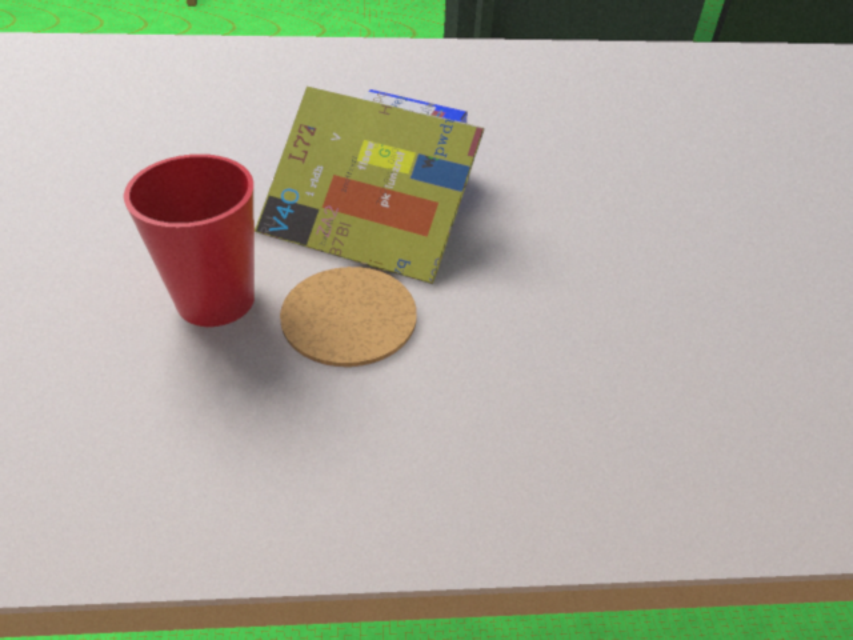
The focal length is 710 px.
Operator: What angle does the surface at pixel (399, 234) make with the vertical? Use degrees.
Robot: 52
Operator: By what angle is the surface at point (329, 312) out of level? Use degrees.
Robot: 0
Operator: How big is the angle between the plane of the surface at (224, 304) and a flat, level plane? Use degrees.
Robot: 83
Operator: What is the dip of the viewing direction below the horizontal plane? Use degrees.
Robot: 45
